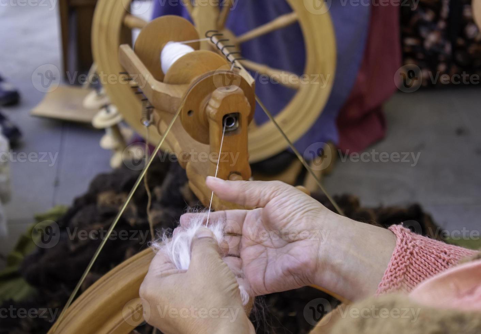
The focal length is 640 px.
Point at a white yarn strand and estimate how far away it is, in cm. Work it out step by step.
Location: (216, 175)
Opposite edges: (206, 226), (225, 124)
Size in the image = √((225 − 206)² + (226 − 124)²) = 104 px
Actual size ≈ 10.0 cm
Depth = focal length × actual size / size in the image = 640 × 10.0 / 104 = 61.5 cm
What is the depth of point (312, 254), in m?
0.623
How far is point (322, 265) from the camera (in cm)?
62.1
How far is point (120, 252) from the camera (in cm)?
84.1
